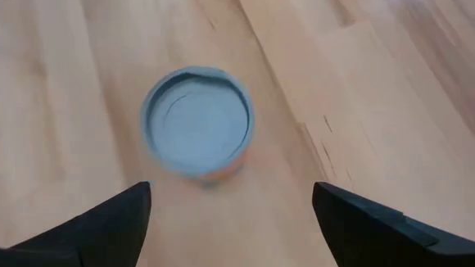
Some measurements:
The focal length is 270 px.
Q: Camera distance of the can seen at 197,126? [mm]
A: 148 millimetres
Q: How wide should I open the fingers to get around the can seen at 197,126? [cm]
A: 6.0 centimetres
